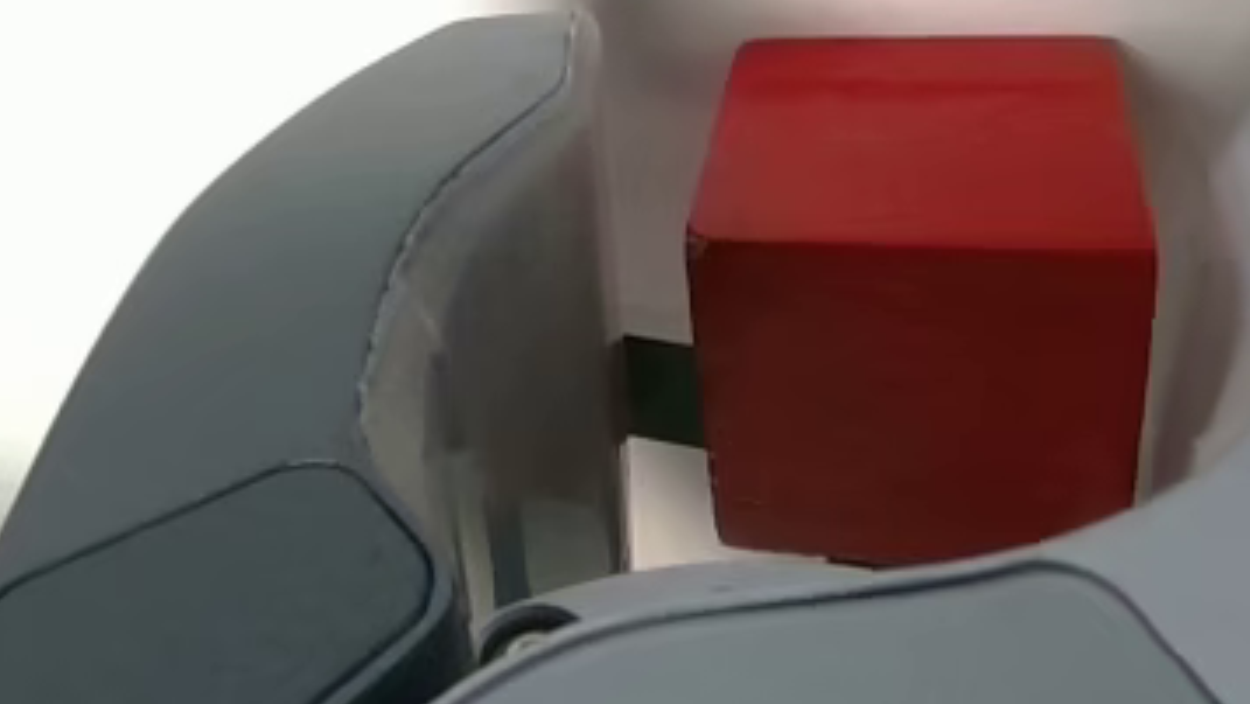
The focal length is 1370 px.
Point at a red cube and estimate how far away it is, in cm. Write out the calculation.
Position in the image: (922, 257)
Edge pixels: (691, 301), (1153, 301)
Span in the image = 1153 − 691 = 462 px
Actual span ≈ 3.9 cm
Distance from the camera = focal length × actual span ÷ span in the image = 1370 × 3.9 ÷ 462 = 11.6 cm
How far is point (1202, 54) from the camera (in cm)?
14.3
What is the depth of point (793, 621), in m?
0.061
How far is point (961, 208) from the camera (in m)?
0.119
